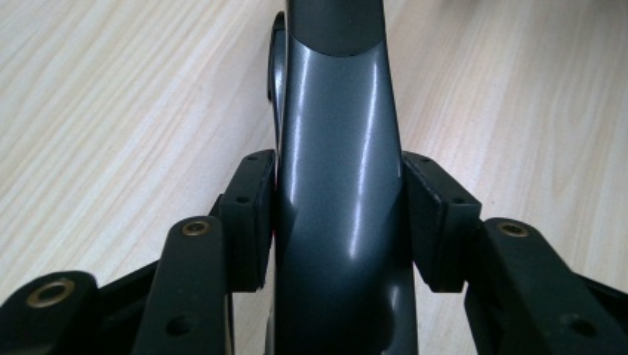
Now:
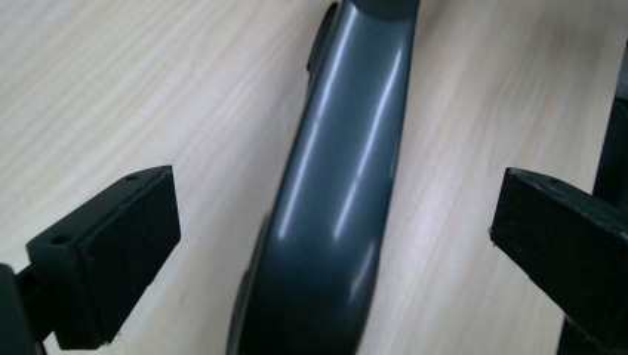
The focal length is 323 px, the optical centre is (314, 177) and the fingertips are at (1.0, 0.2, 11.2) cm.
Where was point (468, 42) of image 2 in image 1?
[512, 39]
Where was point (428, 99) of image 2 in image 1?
[475, 116]
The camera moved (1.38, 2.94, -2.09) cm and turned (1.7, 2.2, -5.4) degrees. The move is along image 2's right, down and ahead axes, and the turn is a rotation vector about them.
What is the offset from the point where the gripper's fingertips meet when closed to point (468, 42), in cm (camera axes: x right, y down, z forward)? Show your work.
In image 1: (512, 39)
Lens distortion: small
Without the rotation = (512, 39) rotated by (-1.7, -2.2, 5.4) degrees = (504, 71)
Parallax in x = 504 - 468 = 36 px
Pixels from centre = 504 - 314 = 190 px
Depth = (focal length · move right - pixels from centre · move ahead) / parallax = (323 · 1.38 - 190 · (-2.09)) / 36 = (445.74 - (-397.1)) / 36 = 842.84 / 36 = 23.4 cm
Right of the camera ≈ 11.3 cm
Down from the camera ≈ -9.9 cm
From the fingertips = (right, down, depth) - fingertips = (11.3, -9.9, 23.4) - (1.0, 0.2, 11.2) = (10.3, -10.1, 12.2) cm
Between the fingers? no
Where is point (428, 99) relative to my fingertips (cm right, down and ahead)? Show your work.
In image 1: (475, 116)
Lens distortion: small
Without the rotation = (475, 116) rotated by (-1.7, -2.2, 5.4) degrees = (464, 141)
Parallax in y = 141 - 99 = 42 px
Pixels from centre = 141 - 177 = -36 px
Depth = (focal length · move down - pixels from centre · move ahead) / parallax = (323 · 2.94 - (-36) · (-2.09)) / 42 = (949.62 - 75.24) / 42 = 874.38 / 42 = 20.8 cm
Right of the camera = (x - centre x) · depth / focal length = (428 - 314) · 20.8 / 323 = 7.3 cm
Down from the camera = (y - centre y) · depth / focal length = (99 - 177) · 20.8 / 323 = -5.0 cm
From the fingertips = (right, down, depth) - fingertips = (7.3, -5.0, 20.8) - (1.0, 0.2, 11.2) = (6.3, -5.2, 9.6) cm
Between the fingers? no
